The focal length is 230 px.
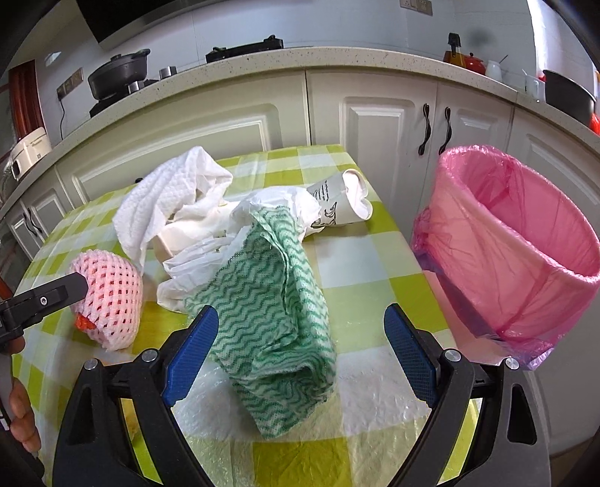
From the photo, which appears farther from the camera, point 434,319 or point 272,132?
point 272,132

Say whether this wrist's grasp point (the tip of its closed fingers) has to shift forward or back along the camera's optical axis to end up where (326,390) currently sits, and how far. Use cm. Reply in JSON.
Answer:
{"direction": "back", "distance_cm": 2.8}

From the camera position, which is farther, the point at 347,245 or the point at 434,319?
the point at 347,245

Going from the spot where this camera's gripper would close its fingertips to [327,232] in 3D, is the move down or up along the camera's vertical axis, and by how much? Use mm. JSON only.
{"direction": "up", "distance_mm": 52}

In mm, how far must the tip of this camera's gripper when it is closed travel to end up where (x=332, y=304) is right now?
48

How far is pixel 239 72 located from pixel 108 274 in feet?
1.227

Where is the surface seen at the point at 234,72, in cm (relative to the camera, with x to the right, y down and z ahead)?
(-11.7, -30.7, 30.6)

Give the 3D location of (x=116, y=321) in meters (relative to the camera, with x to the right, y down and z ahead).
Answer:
(-0.138, 0.055, 0.124)

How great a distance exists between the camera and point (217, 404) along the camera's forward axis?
0.118 m

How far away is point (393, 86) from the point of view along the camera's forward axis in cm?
36.0

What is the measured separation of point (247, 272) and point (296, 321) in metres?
0.047

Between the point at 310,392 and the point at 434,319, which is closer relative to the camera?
the point at 310,392

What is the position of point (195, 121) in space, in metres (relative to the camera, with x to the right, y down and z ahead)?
(-0.216, -0.257, 0.384)

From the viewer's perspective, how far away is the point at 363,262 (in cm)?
19.8

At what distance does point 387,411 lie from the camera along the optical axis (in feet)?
0.354

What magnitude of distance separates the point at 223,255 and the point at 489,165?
34.6 centimetres

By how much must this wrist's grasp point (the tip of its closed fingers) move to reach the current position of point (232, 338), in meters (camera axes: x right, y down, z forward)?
(-0.045, 0.022, 0.006)

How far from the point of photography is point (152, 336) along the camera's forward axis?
15.5cm

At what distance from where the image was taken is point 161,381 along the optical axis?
0.193 ft

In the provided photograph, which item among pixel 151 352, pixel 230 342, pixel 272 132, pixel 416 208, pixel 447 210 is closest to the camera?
pixel 151 352

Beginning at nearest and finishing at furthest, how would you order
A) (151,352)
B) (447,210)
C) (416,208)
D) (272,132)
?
(151,352)
(447,210)
(272,132)
(416,208)

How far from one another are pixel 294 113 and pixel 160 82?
27.7 cm

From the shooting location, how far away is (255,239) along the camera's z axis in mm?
139

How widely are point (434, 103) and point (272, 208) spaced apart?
49.7 cm

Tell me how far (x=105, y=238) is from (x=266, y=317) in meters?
0.329

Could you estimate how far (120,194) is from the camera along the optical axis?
0.400 metres

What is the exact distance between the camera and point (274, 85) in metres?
0.353
